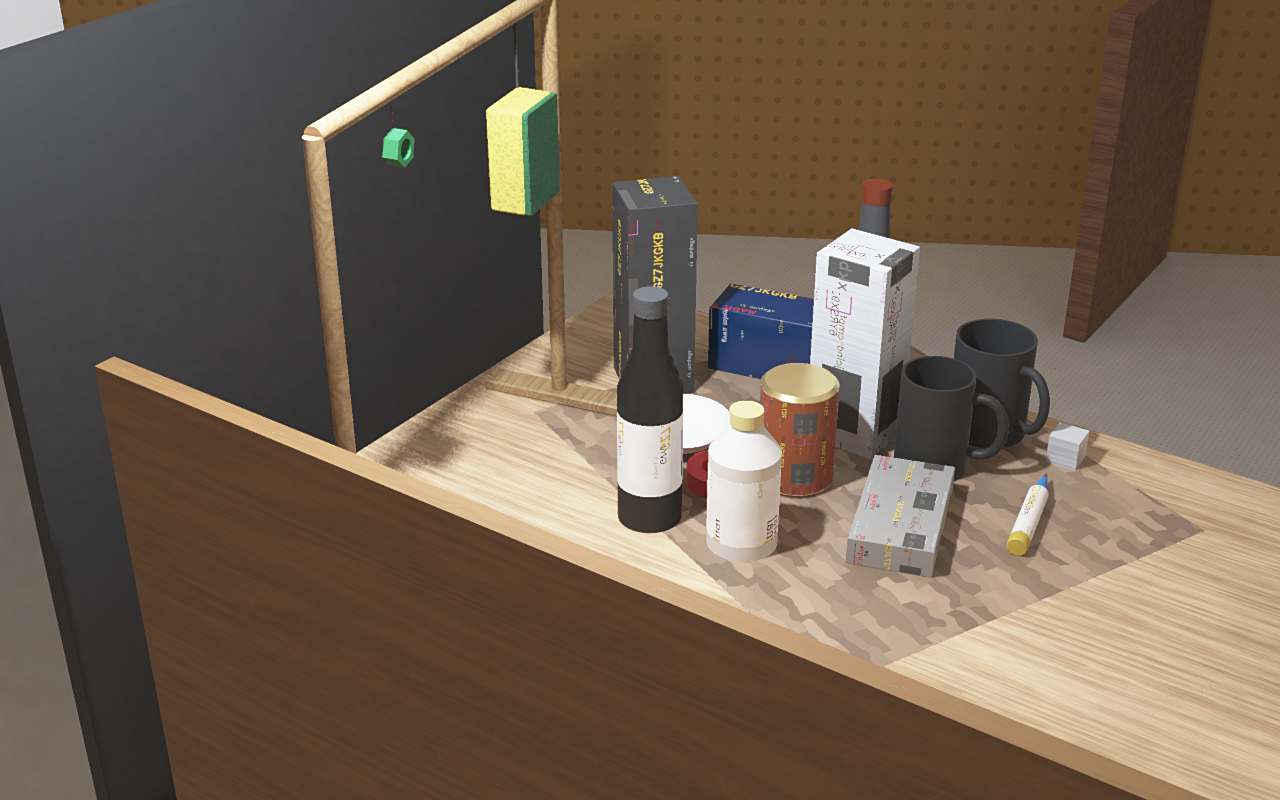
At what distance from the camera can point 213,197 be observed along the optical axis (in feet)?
5.068

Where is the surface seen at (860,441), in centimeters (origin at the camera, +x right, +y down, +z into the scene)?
(21.8, 4.1, 162.0)

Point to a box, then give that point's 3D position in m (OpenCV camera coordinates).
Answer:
(655, 261), at (0.016, -0.139, 1.648)

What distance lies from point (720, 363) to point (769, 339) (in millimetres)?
68

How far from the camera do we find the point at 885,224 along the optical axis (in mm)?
1643

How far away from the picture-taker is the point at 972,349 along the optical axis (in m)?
1.598

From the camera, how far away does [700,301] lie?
397.2cm

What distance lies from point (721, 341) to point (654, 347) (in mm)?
337

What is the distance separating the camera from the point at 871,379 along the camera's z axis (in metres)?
1.580

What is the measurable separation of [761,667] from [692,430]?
0.640 metres

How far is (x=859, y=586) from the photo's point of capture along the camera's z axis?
1.441 m

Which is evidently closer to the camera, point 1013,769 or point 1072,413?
point 1013,769

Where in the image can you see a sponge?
(523, 151)

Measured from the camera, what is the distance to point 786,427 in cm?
152.3

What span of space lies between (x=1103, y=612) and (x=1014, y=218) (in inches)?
115.40

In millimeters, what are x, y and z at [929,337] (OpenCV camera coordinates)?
(674, -145, 3811)

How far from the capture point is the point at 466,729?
125.1 cm

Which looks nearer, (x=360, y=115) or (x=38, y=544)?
(x=360, y=115)

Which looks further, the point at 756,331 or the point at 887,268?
the point at 756,331
